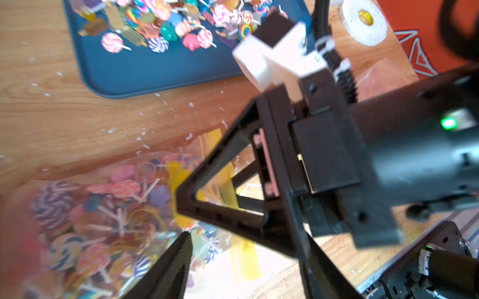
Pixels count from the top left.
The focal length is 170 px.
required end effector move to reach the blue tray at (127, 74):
left: 15.4 cm, up: 6.6 cm, forward: 17.8 cm
